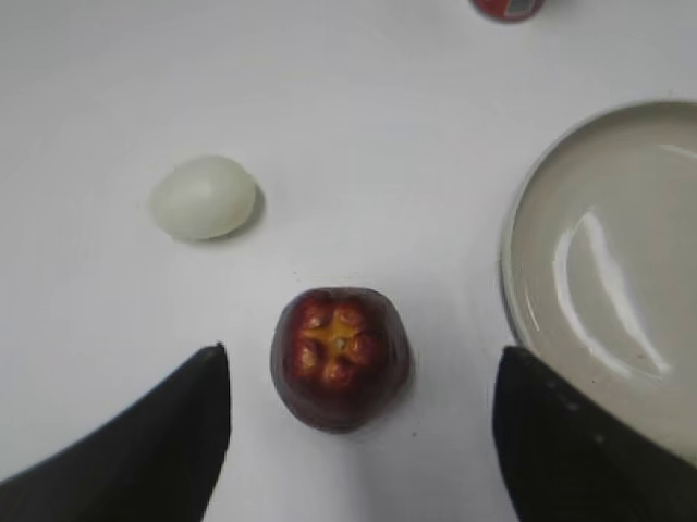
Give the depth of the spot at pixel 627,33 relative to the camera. 361 millimetres.
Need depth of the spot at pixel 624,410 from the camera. 281 millimetres.
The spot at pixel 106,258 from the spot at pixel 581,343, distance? 269 millimetres.
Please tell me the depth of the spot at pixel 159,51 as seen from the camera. 347 millimetres.
